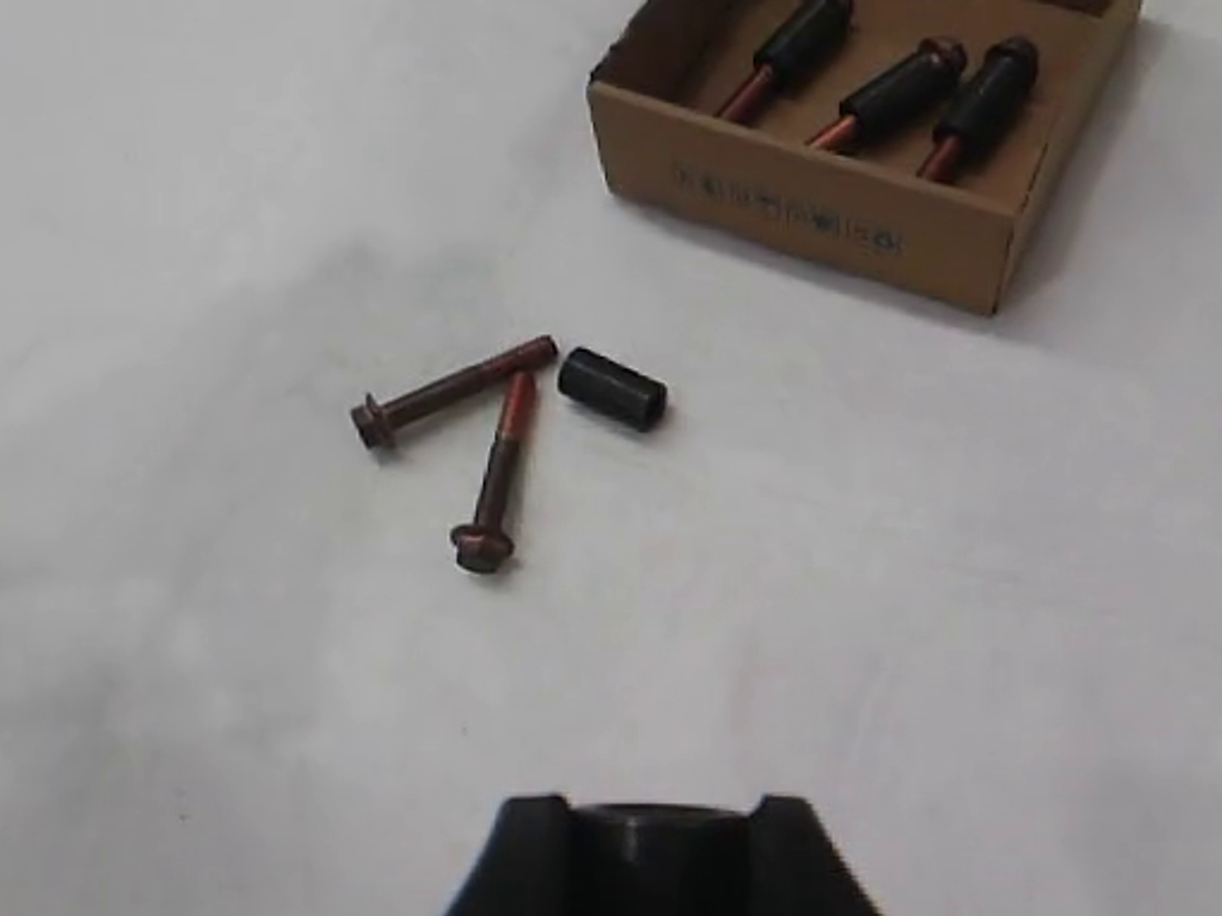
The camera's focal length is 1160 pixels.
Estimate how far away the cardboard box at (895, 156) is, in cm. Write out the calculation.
True size ≈ 15.1 cm
Endpoints: (601, 156), (1067, 156)
Size in the image = 1067 - 601 = 466 px
Distance from the camera = focal length × true size / size in the image = 1160 × 15.1 / 466 = 37.6 cm
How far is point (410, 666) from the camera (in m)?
0.350
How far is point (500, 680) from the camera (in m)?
0.343
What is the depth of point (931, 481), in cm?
35.1
